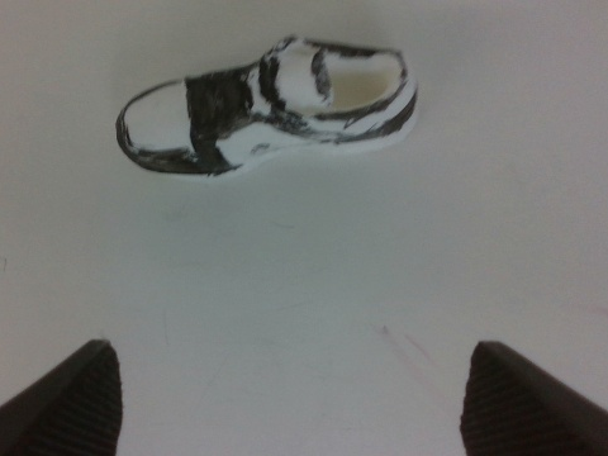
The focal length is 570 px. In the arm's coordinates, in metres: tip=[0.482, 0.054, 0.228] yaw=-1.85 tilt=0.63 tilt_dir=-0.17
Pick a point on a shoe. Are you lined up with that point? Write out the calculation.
Shoe: pixel (326, 95)
Going straight down, the gripper lands at: (301, 390)
Offset right in the image ≈ 0.015 m
Offset up in the image ≈ 0.134 m
Image right, in the arm's axes = (cos(yaw), sin(yaw)) = (cos(-1.85), sin(-1.85)) = (-0.276, -0.961)
Image up, in the arm's axes = (-sin(yaw), cos(yaw)) = (0.961, -0.276)
Move = offset right · image right + offset up · image up = 0.015 · (-0.276, -0.961) + 0.134 · (0.961, -0.276) = (0.125, -0.051) m
Goal = tip + move = (0.482, 0.054) + (0.125, -0.051) = (0.607, 0.003) m
Distance to move = √(0.125² + (-0.051)²) = 0.135 m
Lined up (within 0.02 m)? 0.135 ≥ 0.02, so no
